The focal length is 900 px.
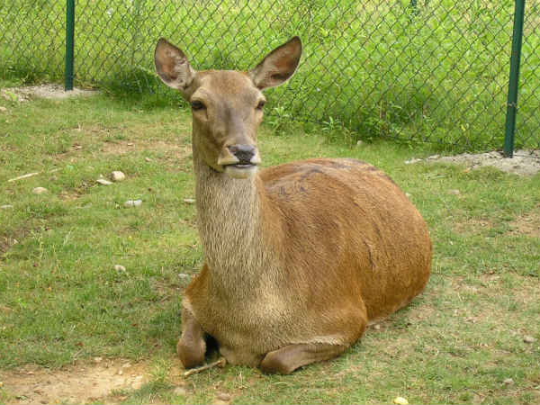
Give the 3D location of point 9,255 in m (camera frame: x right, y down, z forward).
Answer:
(-1.82, 0.37, 6.28)

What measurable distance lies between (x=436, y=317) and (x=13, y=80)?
21.9 ft

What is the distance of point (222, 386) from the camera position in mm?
4626

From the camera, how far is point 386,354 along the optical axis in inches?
196

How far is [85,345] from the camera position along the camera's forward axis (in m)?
5.07

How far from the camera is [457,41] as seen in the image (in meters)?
8.90

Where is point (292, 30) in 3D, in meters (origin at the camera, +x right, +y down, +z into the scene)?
(0.25, -1.94, 10.19)

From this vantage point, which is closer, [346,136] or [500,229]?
[500,229]

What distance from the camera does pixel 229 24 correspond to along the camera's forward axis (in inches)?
415

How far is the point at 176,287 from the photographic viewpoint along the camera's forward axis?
19.5 feet

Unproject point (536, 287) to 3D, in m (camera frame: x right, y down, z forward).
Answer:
(1.72, 0.55, 5.86)

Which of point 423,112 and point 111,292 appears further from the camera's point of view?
point 423,112

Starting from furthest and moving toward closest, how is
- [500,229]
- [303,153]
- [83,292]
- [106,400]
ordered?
[303,153] > [500,229] > [83,292] > [106,400]

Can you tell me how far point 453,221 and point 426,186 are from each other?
0.86 metres

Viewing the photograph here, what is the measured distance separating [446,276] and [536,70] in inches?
146

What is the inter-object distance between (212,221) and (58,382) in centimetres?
117

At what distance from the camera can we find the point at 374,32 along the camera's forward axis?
9.99 meters

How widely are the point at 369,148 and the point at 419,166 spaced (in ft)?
2.27

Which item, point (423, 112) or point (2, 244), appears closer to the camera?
point (2, 244)

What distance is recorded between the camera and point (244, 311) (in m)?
4.70

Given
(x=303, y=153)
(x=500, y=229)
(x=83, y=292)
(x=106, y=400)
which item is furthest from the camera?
(x=303, y=153)

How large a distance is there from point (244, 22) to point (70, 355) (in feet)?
20.5

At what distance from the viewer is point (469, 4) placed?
31.4 ft
